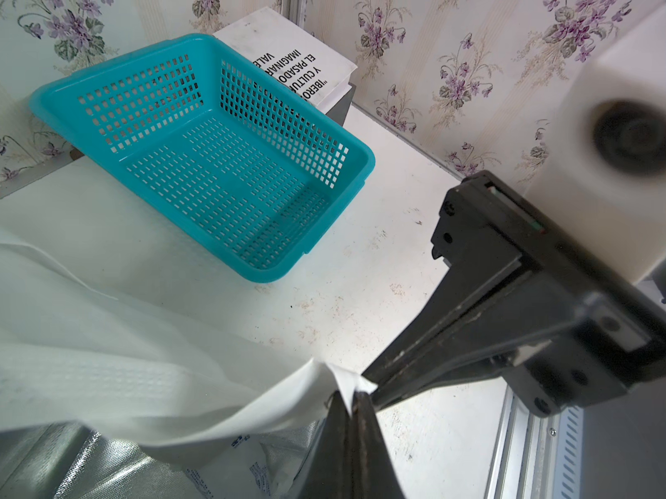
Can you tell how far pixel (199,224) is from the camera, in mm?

~419 mm.

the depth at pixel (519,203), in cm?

~12.0 cm.

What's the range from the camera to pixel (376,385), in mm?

~119 mm.

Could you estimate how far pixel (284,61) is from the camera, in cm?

~51.0 cm.

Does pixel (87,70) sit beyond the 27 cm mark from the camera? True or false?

True.

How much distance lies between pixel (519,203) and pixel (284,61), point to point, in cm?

~52.0 cm.

